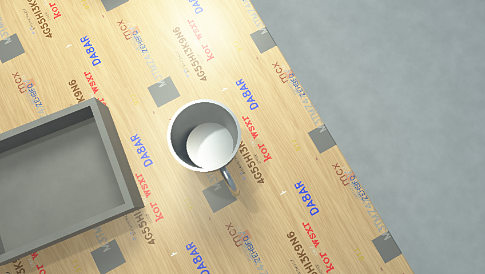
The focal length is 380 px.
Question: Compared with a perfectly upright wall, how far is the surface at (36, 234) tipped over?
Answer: 90 degrees

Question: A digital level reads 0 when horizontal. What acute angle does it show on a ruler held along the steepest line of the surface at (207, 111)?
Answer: 85 degrees

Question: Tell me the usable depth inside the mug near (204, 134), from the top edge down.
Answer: 8.0 cm

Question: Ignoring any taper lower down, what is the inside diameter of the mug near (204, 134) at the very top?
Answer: 7.7 cm

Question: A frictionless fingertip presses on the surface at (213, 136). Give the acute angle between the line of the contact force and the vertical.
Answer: 0 degrees

